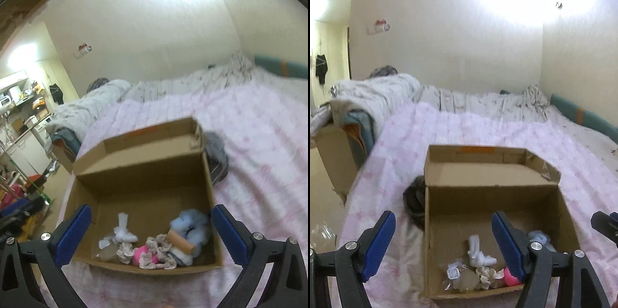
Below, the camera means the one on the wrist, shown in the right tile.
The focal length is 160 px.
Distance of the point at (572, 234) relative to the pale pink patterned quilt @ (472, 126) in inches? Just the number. 25.8
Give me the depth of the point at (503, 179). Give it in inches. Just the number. 12.7
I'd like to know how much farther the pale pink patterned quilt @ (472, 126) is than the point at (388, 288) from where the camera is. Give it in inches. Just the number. 24.1
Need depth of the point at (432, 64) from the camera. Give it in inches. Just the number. 56.7
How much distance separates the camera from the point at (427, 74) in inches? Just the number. 58.2
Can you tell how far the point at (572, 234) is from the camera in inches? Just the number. 9.5
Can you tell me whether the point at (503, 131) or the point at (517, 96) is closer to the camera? point at (503, 131)
